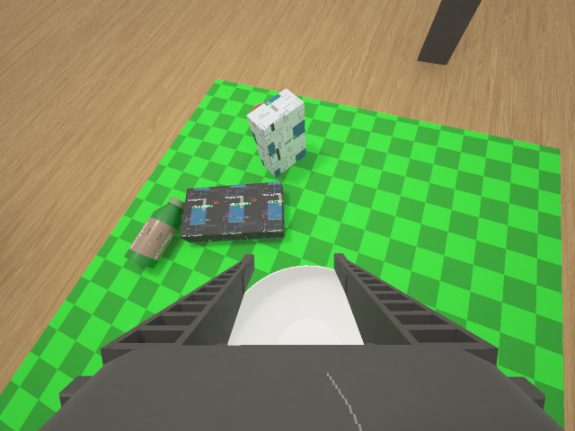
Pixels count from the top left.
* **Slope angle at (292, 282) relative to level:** 49°
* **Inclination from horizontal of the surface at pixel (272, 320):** 30°
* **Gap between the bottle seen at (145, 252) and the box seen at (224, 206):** 0.7 centimetres
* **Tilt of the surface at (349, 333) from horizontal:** 27°
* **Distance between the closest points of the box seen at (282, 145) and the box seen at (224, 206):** 3.1 centimetres
